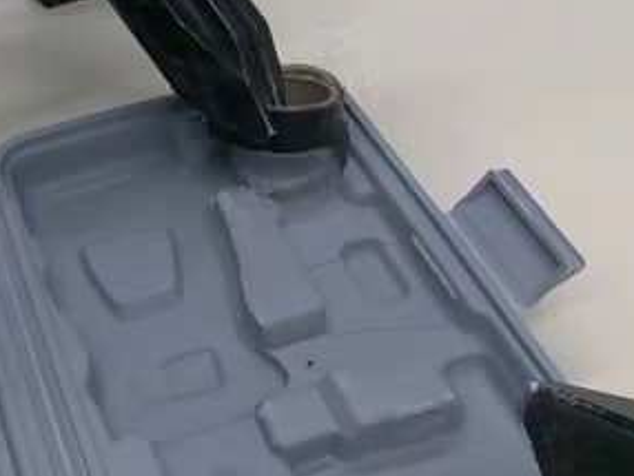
Along the camera's viewing axis, the spot at (424, 282) is 10.2 inches out.
Weighing the spot at (9, 118) against the spot at (417, 397) for camera distance, the nearer is the spot at (417, 397).
Looking through the camera, the spot at (56, 209) is about 10.7 inches away.
For the spot at (182, 459) versus the spot at (136, 171), the deeper object is the spot at (136, 171).
